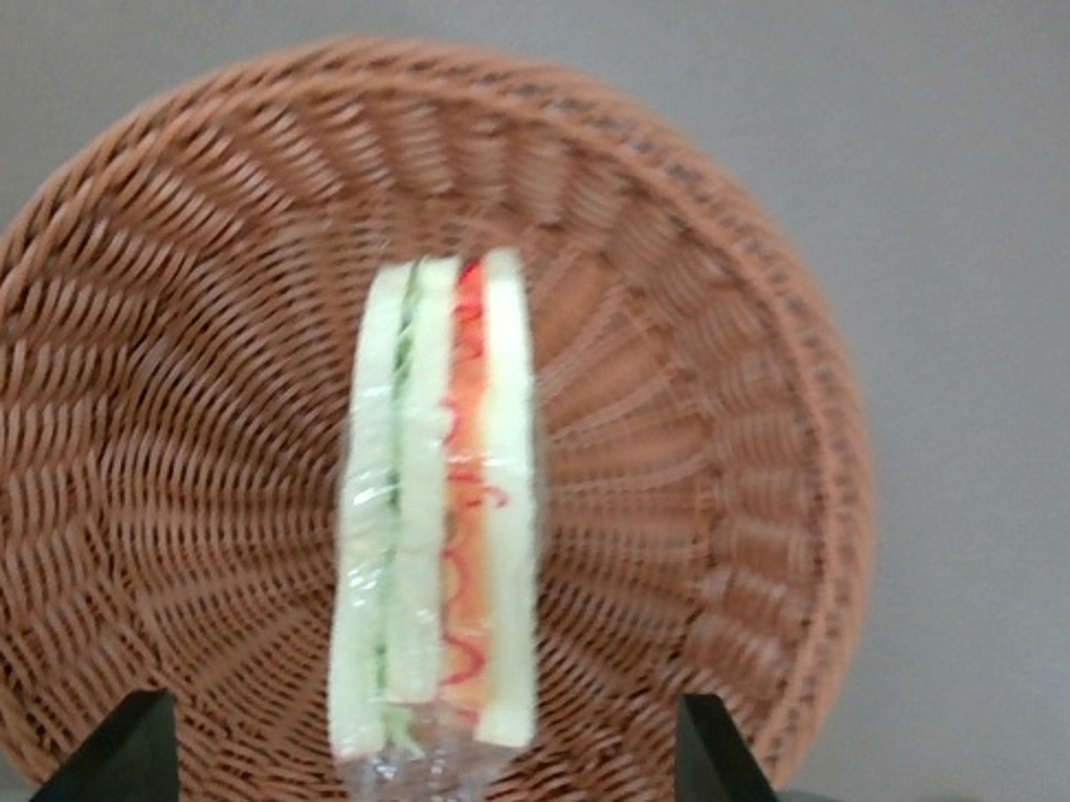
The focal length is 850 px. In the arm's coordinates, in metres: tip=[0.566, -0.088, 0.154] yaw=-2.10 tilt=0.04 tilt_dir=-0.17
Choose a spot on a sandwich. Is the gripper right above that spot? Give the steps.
Sandwich: at (442, 510)
Going straight down, the gripper lands at: (443, 644)
Gap right in the image ≈ -0.001 m
Gap up in the image ≈ 0.026 m
Image right, in the arm's axes = (cos(yaw), sin(yaw)) = (cos(-2.10), sin(-2.10)) = (-0.505, -0.863)
Image up, in the arm's axes = (-sin(yaw), cos(yaw)) = (0.863, -0.505)
Move = gap right × image right + gap up × image up = -0.001 × (-0.505, -0.863) + 0.026 × (0.863, -0.505) = (0.023, -0.012) m
Goal = tip + move = (0.566, -0.088) + (0.023, -0.012) = (0.589, -0.100) m
Length of the move = √(0.023² + (-0.012)²) = 0.026 m
Lined up (within 0.02 m)? 0.026 ≥ 0.02, so no
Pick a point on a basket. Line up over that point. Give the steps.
Basket: at (119, 444)
Going straight down, the gripper lands at: (443, 644)
Gap right in the image ≈ -0.123 m
Gap up in the image ≈ 0.030 m
Image right, in the arm's axes = (cos(yaw), sin(yaw)) = (cos(-2.10), sin(-2.10)) = (-0.505, -0.863)
Image up, in the arm's axes = (-sin(yaw), cos(yaw)) = (0.863, -0.505)
Move = gap right × image right + gap up × image up = -0.123 × (-0.505, -0.863) + 0.030 × (0.863, -0.505) = (0.088, 0.091) m
Goal = tip + move = (0.566, -0.088) + (0.088, 0.091) = (0.654, 0.003) m
Length of the move = √(0.088² + 0.091²) = 0.127 m
Already lined up (within 0.02 m)? 0.127 ≥ 0.02, so no
